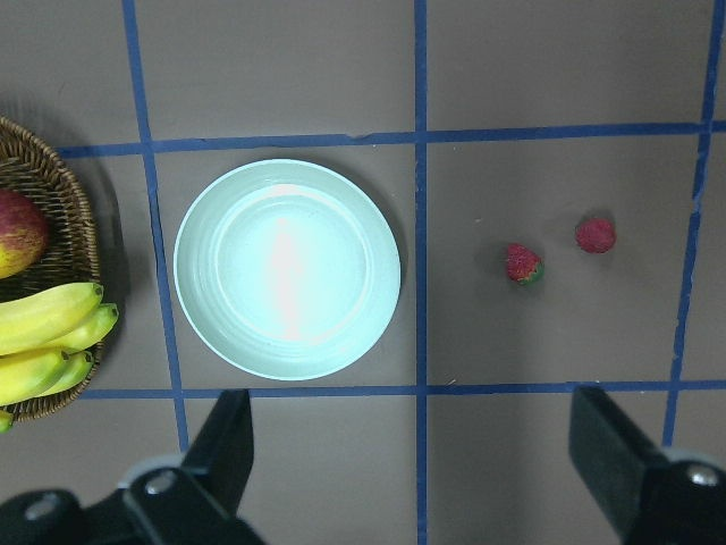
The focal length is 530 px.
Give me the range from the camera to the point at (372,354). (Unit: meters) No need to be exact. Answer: about 0.50 m
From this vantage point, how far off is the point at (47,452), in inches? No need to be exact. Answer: about 21 in
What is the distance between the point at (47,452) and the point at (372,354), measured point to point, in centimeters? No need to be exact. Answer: about 35 cm
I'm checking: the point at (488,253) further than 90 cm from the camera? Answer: no
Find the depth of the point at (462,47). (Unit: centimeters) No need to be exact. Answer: about 43 cm
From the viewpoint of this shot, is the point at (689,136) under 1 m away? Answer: yes
